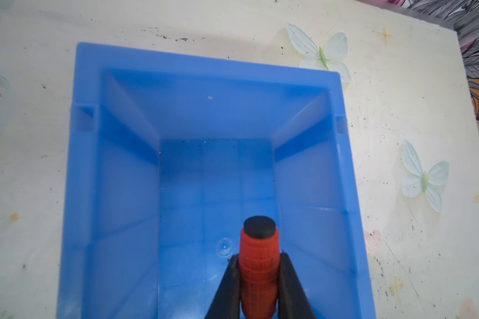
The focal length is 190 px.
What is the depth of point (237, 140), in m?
0.218
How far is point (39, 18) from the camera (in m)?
0.185
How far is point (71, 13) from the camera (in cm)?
19.4
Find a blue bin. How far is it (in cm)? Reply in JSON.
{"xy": [206, 143], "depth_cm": 20.8}
